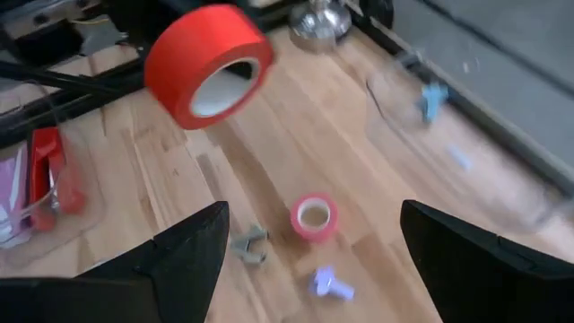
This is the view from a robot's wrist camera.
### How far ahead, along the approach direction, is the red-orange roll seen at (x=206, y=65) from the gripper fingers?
Approx. 3.5 cm.

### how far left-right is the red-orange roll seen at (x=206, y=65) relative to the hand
That's 4.7 cm left.

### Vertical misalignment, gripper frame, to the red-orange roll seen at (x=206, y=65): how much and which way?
5.1 cm up in the tool frame.

